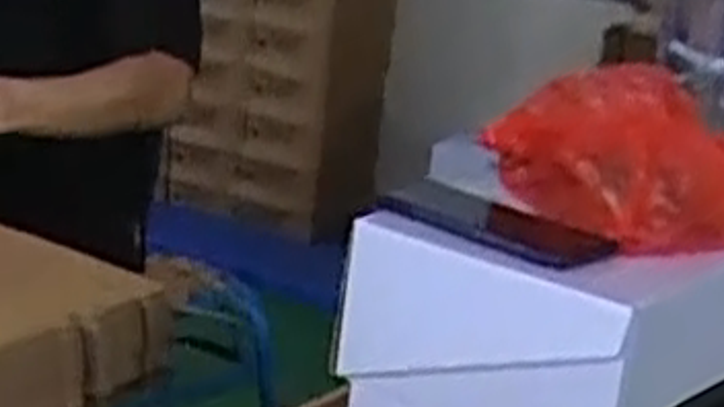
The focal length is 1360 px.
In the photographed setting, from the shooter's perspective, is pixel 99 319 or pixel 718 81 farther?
pixel 718 81

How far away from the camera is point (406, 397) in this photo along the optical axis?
979 mm

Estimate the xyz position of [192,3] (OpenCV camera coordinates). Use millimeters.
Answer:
(-303, -358, 2448)

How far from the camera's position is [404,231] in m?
0.962

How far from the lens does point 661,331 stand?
93.1 cm

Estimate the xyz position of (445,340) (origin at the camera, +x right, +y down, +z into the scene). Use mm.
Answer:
(57, 95, 952)

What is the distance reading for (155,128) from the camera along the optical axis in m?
1.474

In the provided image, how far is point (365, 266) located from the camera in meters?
1.001

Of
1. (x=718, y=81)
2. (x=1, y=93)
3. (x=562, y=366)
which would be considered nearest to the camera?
(x=562, y=366)

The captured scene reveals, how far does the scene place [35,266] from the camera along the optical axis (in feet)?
3.808

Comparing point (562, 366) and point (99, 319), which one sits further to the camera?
point (99, 319)

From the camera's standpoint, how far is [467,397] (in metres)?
0.951

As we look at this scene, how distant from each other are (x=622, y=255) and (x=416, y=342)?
0.493 ft

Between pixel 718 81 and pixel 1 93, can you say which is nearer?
pixel 718 81

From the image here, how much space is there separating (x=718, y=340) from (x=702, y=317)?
0.094 feet

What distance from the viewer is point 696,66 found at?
1.121 metres

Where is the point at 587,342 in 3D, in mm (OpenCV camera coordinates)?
(143, 90, 898)

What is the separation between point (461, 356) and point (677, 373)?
0.145 m

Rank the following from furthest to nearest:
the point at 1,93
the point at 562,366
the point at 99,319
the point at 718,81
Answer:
the point at 1,93 → the point at 718,81 → the point at 99,319 → the point at 562,366

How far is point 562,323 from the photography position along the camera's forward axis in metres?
0.907

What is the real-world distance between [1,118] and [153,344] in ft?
1.148

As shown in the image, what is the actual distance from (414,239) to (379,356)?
9.8 centimetres

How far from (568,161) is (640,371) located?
0.177 metres
